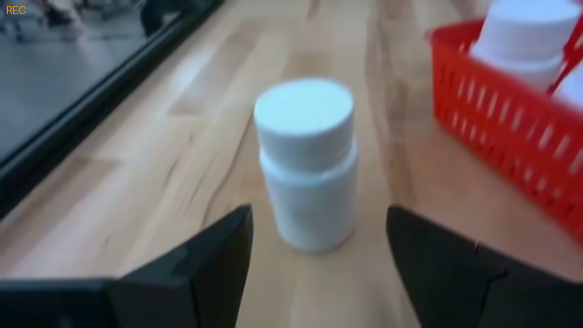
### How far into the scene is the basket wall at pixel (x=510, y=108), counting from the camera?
approximately 13.1 centimetres

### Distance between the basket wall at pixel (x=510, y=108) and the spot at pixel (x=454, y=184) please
approximately 4.6 centimetres

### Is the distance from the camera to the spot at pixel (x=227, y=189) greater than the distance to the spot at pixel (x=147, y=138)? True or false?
false

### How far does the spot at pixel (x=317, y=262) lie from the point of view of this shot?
approximately 13.7 centimetres

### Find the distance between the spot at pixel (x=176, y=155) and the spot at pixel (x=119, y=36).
approximately 333.1 centimetres

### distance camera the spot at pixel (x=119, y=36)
approximately 283.6 centimetres

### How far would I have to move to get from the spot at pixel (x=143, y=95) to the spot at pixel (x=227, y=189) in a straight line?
approximately 15.8 centimetres

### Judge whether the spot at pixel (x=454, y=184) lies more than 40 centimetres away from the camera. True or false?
false

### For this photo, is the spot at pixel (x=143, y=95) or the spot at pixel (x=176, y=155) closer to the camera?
the spot at pixel (x=176, y=155)

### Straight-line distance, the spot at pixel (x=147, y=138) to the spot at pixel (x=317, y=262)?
approximately 16.1 centimetres

